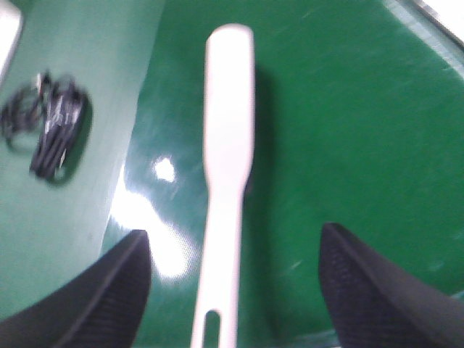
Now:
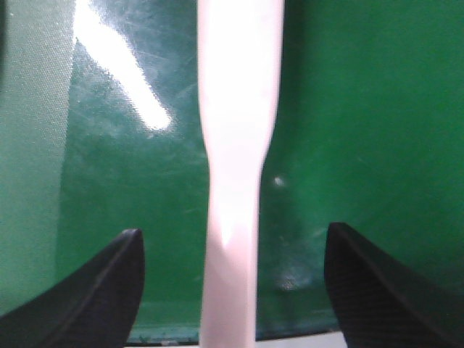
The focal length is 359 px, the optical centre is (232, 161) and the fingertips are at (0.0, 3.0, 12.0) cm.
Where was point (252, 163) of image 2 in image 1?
[237, 182]
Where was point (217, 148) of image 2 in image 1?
[214, 175]
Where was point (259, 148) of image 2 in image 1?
[241, 170]
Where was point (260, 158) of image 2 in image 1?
[242, 179]
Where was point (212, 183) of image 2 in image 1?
[210, 199]
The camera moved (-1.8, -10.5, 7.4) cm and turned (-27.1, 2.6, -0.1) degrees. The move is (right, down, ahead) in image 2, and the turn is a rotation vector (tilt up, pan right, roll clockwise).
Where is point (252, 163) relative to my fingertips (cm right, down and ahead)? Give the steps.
In image 1: (237, 182)
Lens distortion: small
Corrected for the turn = (237, 182) rotated by (27.1, -2.6, 0.1) degrees = (220, 3)
Shift in y = 3 − 163 = -160 px
Pixels from centre = 3 − 161 = -158 px
Depth = (focal length × move down − pixels from centre × move ahead) / shift = (359 × (-10.5) − (-158) × 7.4) / (-160) = (-3769.5 − (-1169.2)) / (-160) = -2600.3 / (-160) = 16.3 cm
Right of the camera = (x − centre x) × depth / focal length = (252 − 232) × 16.3 / 359 = 0.9 cm
Down from the camera = (y − centre y) × depth / focal length = (163 − 161) × 16.3 / 359 = 0.1 cm
From the fingertips = (right, down, depth) − fingertips = (0.9, 0.1, 16.3) − (0.0, 3.0, 12.0) = (0.9, -2.9, 4.3) cm
Would the fingertips close on that exact spot? no
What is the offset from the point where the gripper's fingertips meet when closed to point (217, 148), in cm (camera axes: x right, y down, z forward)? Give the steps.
In image 1: (214, 175)
Lens distortion: small
Corrected for the turn = (214, 175) rotated by (27.1, -2.6, 0.1) degrees = (195, -6)
Shift in y = -6 − 148 = -154 px
Pixels from centre = -6 − 161 = -167 px
Depth = (focal length × move down − pixels from centre × move ahead) / shift = (359 × (-10.5) − (-167) × 7.4) / (-154) = (-3769.5 − (-1235.8)) / (-154) = -2533.7 / (-154) = 16.5 cm
Right of the camera = (x − centre x) × depth / focal length = (217 − 232) × 16.5 / 359 = -0.7 cm
Down from the camera = (y − centre y) × depth / focal length = (148 − 161) × 16.5 / 359 = -0.6 cm
From the fingertips = (right, down, depth) − fingertips = (-0.7, -0.6, 16.5) − (0.0, 3.0, 12.0) = (-0.7, -3.6, 4.5) cm
Would the fingertips close on that exact spot? no
